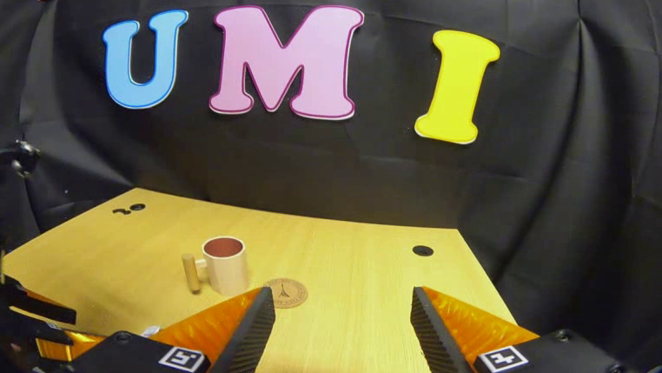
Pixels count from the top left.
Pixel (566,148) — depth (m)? 0.595 meters
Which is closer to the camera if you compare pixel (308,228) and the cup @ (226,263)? the cup @ (226,263)
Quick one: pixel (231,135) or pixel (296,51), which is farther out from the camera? pixel (231,135)
